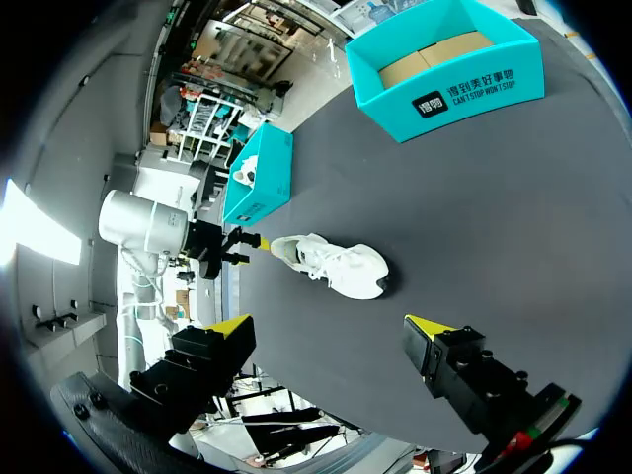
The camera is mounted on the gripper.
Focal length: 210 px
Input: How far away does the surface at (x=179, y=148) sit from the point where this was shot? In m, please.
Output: From the viewpoint of this photo, the surface at (x=179, y=148) is 3.675 m away.
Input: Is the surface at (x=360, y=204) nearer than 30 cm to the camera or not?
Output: no
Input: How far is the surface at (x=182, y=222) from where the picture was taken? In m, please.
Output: Looking through the camera, the surface at (x=182, y=222) is about 0.316 m away.
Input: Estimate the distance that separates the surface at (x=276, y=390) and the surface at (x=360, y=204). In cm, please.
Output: Taking depth into account, the surface at (x=276, y=390) and the surface at (x=360, y=204) are 203.9 cm apart.
